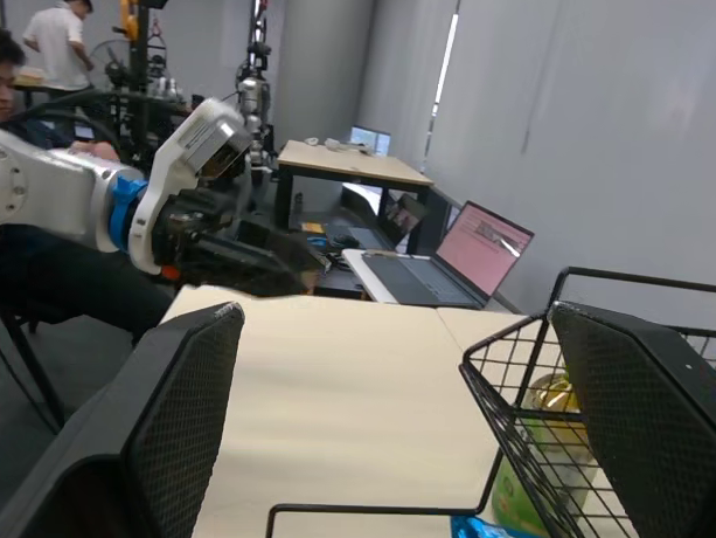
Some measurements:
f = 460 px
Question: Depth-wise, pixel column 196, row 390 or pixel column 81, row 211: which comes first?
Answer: Pixel column 196, row 390.

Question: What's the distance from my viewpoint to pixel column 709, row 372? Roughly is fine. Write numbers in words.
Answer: Seven centimetres.

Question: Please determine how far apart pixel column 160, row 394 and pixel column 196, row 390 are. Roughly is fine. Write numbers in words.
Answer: One centimetre.

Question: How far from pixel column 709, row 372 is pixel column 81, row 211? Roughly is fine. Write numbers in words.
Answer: Thirty-six centimetres.

